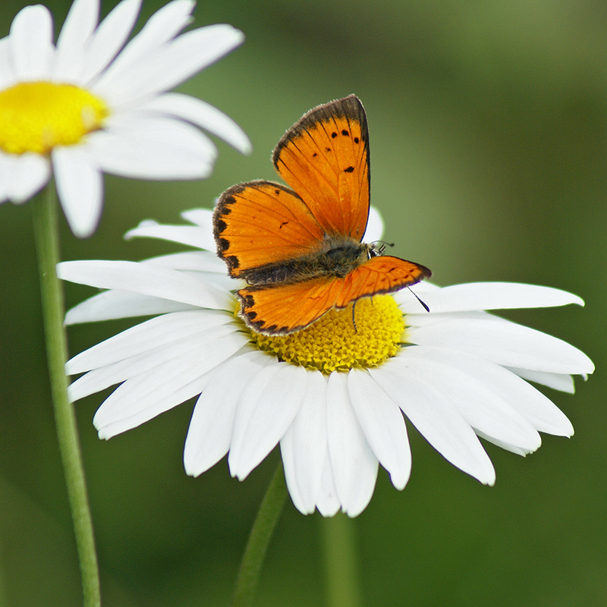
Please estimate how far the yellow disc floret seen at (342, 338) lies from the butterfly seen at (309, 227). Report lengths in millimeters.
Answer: Around 15 mm
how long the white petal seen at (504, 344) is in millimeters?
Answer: Around 16 mm
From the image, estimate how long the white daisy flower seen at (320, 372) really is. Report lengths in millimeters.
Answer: Around 41 mm
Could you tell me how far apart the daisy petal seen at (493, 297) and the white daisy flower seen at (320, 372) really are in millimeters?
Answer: Around 19 mm
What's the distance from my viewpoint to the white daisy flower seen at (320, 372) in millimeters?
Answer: Around 92 mm
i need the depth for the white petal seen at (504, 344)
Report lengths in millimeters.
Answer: Around 95 mm
